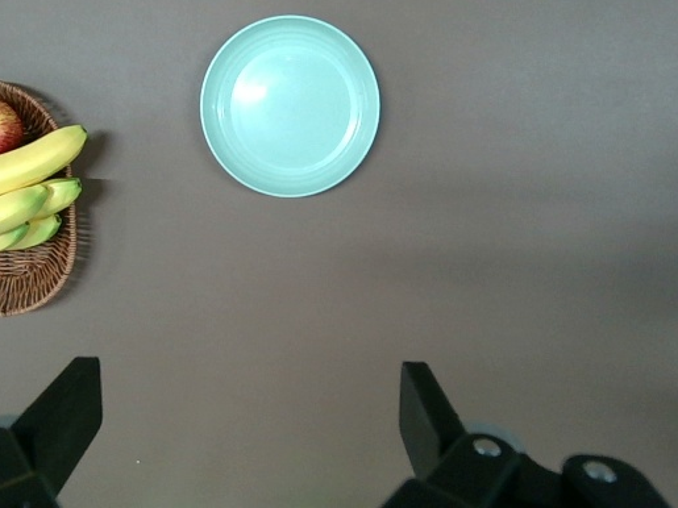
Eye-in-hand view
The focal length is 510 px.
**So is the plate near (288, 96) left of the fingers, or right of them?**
Right

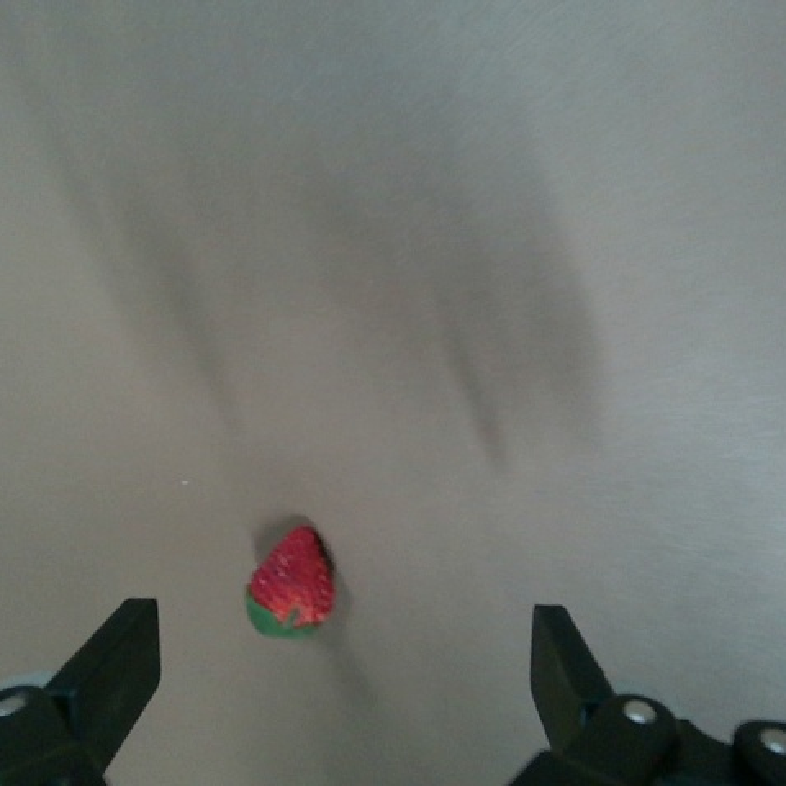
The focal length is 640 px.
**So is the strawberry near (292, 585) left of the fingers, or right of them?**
Left

